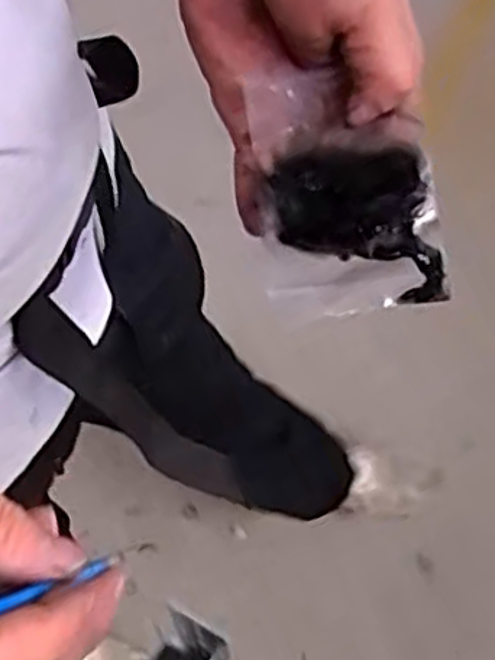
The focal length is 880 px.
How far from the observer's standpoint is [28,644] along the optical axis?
24.7 centimetres

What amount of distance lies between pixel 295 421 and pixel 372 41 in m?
0.900

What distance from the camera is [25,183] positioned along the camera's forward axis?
375 millimetres

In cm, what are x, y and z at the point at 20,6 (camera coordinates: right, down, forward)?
(-8.8, -12.6, 33.7)

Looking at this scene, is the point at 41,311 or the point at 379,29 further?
the point at 41,311

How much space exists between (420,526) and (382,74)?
3.665 ft

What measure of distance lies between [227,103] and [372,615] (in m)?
1.061

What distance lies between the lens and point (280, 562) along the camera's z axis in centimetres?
131.3

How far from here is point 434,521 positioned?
1.373 meters

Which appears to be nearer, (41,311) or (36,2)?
(36,2)

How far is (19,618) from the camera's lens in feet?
0.814

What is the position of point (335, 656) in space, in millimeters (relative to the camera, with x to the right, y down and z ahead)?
(125, 462, 1249)

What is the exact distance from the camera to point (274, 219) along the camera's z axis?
0.355 metres

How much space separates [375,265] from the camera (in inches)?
13.60

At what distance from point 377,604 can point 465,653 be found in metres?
0.137

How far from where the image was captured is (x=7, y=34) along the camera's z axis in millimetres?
331

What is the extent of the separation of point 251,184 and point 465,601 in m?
1.076

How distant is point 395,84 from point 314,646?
107.3cm

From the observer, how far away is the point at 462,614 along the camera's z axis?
1273mm

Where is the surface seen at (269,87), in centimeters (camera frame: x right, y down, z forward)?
(0.9, -10.0, 35.9)
